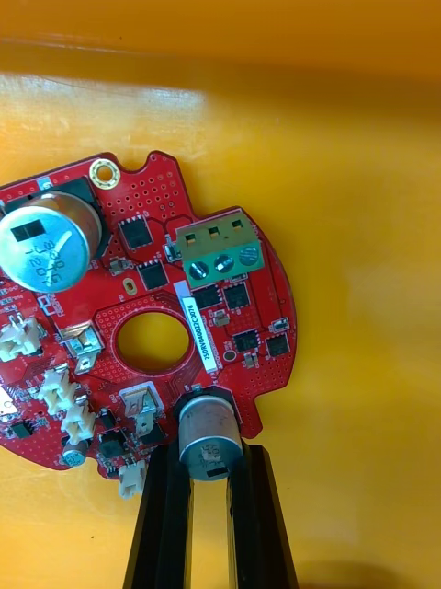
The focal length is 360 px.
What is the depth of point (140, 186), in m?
0.079
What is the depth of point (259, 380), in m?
0.097
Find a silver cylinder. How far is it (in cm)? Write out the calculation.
Location: (209, 428)
Endpoints: (203, 391), (214, 480)
Size in the image = sqrt((214 - 203)**2 + (480 - 391)**2) = 90 px
Actual size ~ 2.2 cm
Distance from the camera = focal length * actual size / size in the image = 360 * 2.2 / 90 = 8.8 cm
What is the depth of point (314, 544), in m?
0.137
